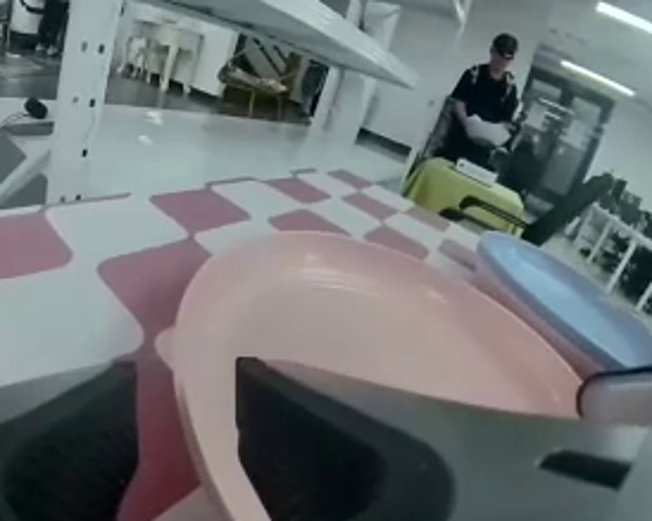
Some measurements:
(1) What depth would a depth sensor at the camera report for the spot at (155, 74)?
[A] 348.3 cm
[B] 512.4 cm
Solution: A
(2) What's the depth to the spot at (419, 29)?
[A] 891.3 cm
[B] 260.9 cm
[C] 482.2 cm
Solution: C
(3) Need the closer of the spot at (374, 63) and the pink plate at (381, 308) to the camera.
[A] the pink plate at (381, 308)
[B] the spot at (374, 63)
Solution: A
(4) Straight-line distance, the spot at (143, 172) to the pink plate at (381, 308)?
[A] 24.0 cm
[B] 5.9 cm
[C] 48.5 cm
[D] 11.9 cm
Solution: C
